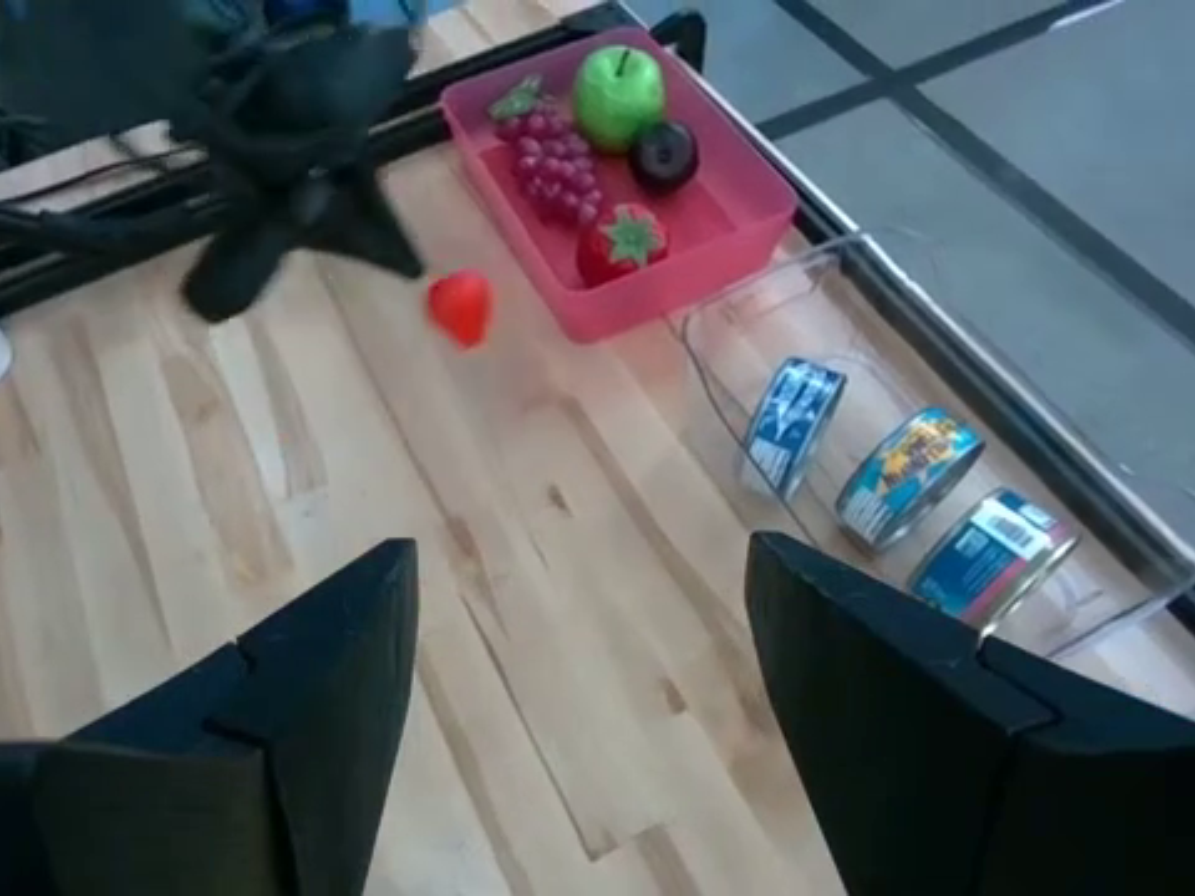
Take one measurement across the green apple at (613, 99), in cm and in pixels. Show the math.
Physical span: about 7.2 cm
Endpoints: (573, 99), (663, 99)
Span in pixels = 663 - 573 = 90 px
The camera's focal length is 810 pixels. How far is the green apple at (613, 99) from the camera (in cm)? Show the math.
Depth = focal length * physical span / span in pixels = 810 * 7.2 / 90 = 64.8 cm
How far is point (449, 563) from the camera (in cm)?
51.7
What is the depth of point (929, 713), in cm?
7.0
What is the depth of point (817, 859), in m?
0.414
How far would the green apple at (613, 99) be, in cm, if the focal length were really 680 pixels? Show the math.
Depth = focal length * physical span / span in pixels = 680 * 7.2 / 90 = 54.4 cm
